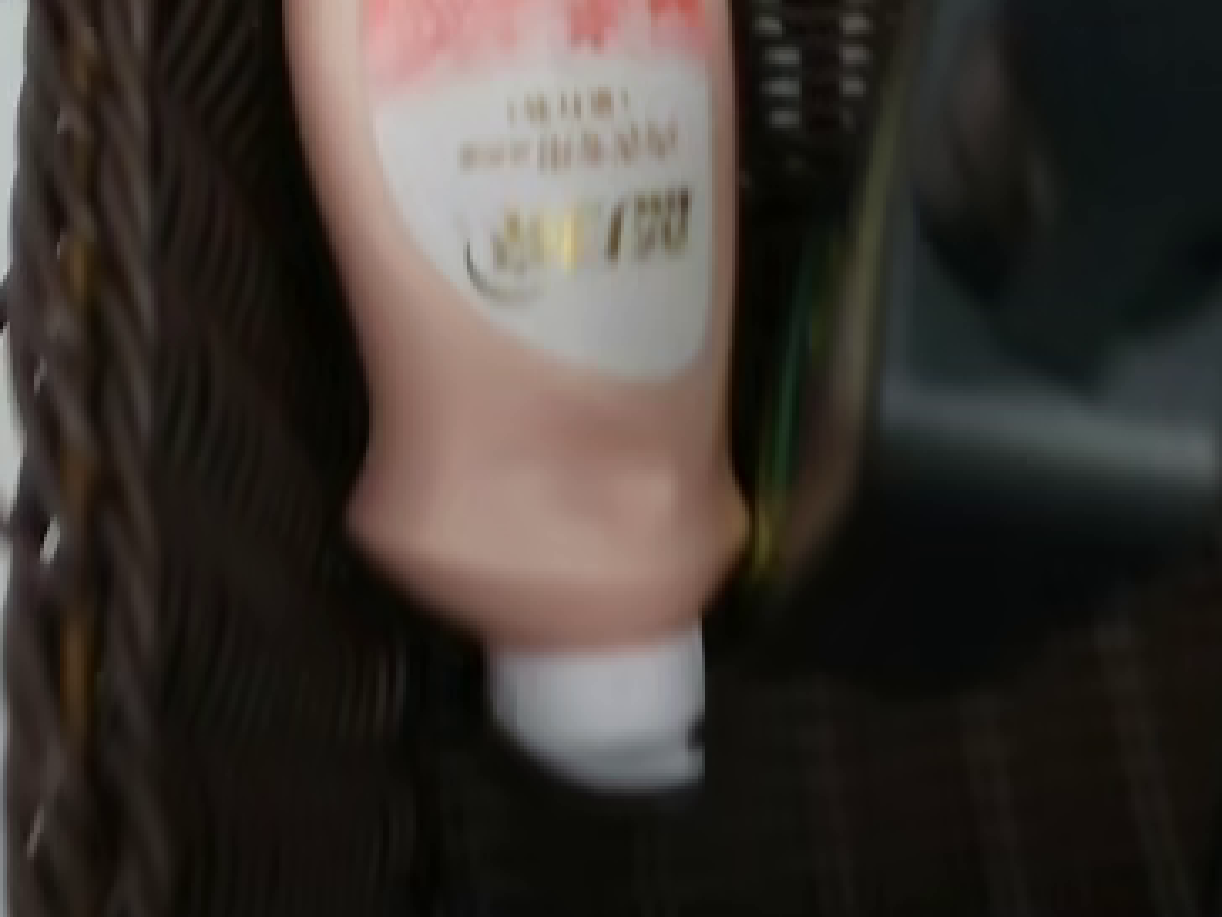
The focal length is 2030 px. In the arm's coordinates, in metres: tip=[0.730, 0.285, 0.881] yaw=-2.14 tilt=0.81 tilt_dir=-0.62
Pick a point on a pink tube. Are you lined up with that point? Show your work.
Pink tube: at (538, 283)
Going straight down, the gripper lands at: (463, 914)
Error right in the image: about 0.006 m
Error up in the image: about 0.065 m
Image right, in the arm's axes = (cos(yaw), sin(yaw)) = (cos(-2.14), sin(-2.14)) = (-0.539, -0.842)
Image up, in the arm's axes = (-sin(yaw), cos(yaw)) = (0.842, -0.539)
Move = error right * image right + error up * image up = 0.006 * (-0.539, -0.842) + 0.065 * (0.842, -0.539) = (0.051, -0.040) m
Goal = tip + move = (0.730, 0.285) + (0.051, -0.040) = (0.781, 0.245) m
Distance to move = sqrt(0.051^2 + (-0.040)^2) = 0.065 m
Lined up (within 0.02 m)? 0.065 >= 0.02, so no
